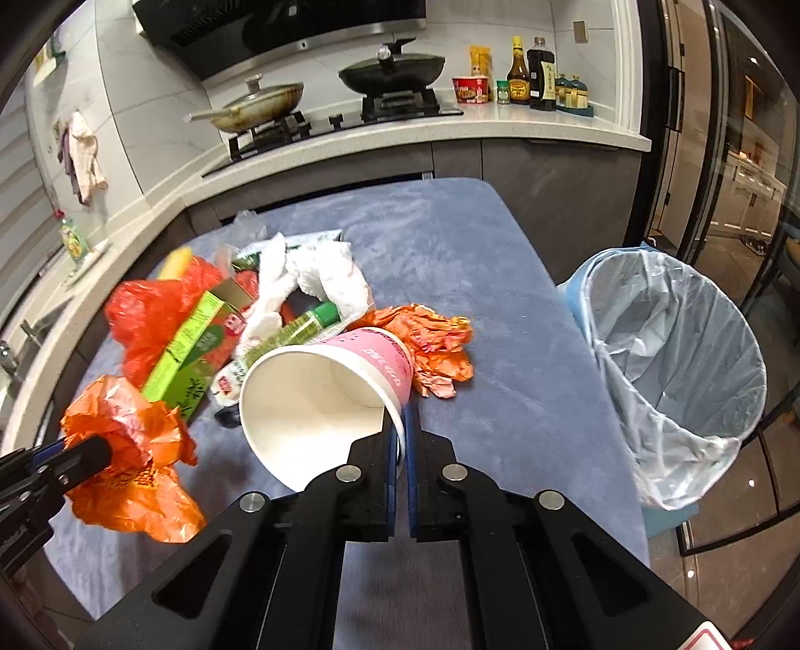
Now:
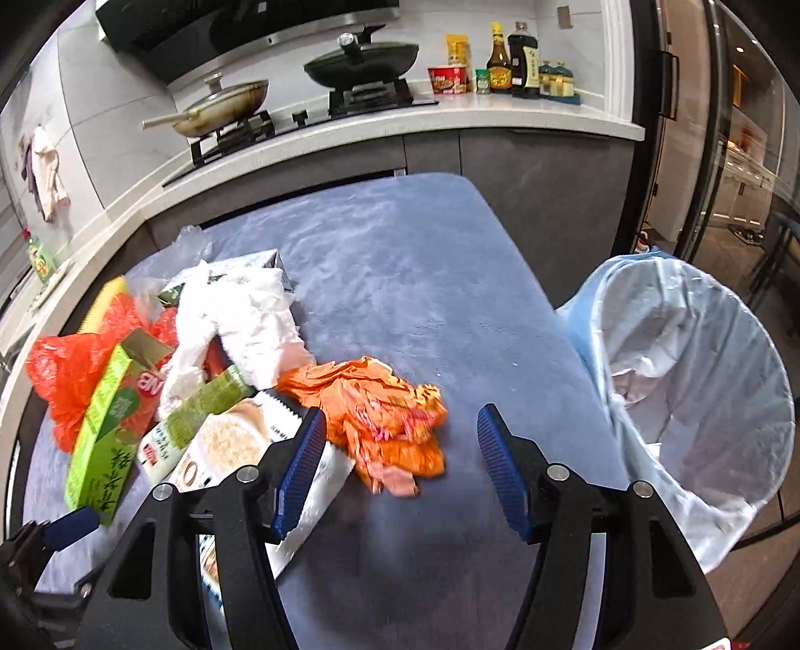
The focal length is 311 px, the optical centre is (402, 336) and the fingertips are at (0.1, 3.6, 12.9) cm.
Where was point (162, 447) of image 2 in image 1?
[239, 378]
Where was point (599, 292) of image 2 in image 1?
[588, 271]
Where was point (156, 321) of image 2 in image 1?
[235, 279]
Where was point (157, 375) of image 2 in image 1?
[241, 317]
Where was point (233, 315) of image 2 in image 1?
[328, 265]
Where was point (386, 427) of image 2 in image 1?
[433, 343]
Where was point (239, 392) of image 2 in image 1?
[316, 330]
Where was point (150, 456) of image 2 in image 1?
[224, 387]
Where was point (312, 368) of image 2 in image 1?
[376, 312]
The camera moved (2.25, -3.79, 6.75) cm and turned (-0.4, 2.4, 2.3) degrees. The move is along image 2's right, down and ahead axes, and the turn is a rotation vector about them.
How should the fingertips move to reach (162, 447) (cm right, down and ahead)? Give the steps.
In image 1: (239, 378)
Lens distortion: too large to triangulate
Depth by eye ≈ 15.7 cm
Right of the camera ≈ -16.6 cm
Down from the camera ≈ 7.7 cm
From the fingertips = (right, down, depth) - fingertips = (-16.6, 7.7, 15.7) - (0.1, 3.6, 12.9) = (-16.7, 4.1, 2.8) cm
Between the fingers? no
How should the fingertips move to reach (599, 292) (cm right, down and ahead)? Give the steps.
In image 1: (588, 271)
Lens distortion: too large to triangulate
Depth by eye ≈ 18.8 cm
Right of the camera ≈ 14.1 cm
Down from the camera ≈ -3.2 cm
From the fingertips = (right, down, depth) - fingertips = (14.1, -3.2, 18.8) - (0.1, 3.6, 12.9) = (14.0, -6.8, 5.9) cm
Between the fingers? no
